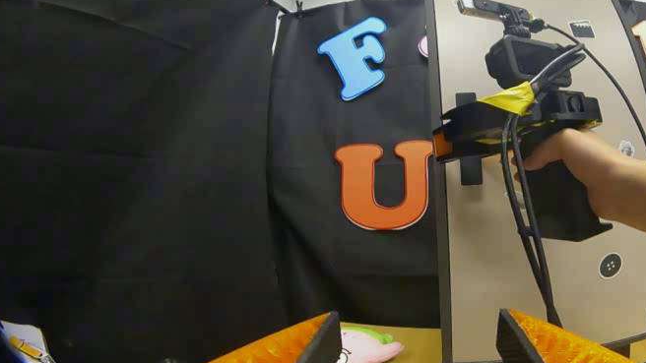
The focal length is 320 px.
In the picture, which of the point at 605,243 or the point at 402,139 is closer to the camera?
the point at 605,243

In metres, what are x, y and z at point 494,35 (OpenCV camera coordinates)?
(0.242, -0.258, 0.377)

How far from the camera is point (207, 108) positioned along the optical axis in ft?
2.886

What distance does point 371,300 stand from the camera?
0.975 meters

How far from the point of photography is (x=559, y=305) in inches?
12.70

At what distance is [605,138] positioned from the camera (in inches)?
11.99

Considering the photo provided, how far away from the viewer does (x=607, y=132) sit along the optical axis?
0.993ft

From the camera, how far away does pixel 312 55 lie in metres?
1.046

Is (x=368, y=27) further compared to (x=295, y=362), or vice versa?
(x=368, y=27)

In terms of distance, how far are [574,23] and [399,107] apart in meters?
0.608

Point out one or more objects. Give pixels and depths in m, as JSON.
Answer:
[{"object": "closed cabinet", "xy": [573, 299], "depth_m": 0.314}]

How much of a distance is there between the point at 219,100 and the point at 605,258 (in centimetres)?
102.1

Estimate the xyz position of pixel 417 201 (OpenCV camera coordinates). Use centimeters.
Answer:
(27.4, 6.7, 89.1)

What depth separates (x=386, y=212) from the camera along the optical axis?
0.933 m

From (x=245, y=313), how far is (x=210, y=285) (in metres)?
0.162

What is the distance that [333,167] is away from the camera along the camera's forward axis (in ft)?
3.291

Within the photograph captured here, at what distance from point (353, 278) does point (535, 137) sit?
878 mm

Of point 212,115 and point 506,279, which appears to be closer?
point 506,279
